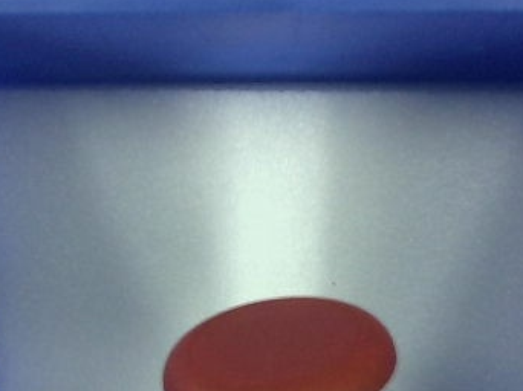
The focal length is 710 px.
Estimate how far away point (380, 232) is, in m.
0.196
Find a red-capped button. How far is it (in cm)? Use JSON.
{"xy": [276, 371], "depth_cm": 12.8}
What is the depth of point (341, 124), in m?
0.187
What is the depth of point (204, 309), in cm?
20.3
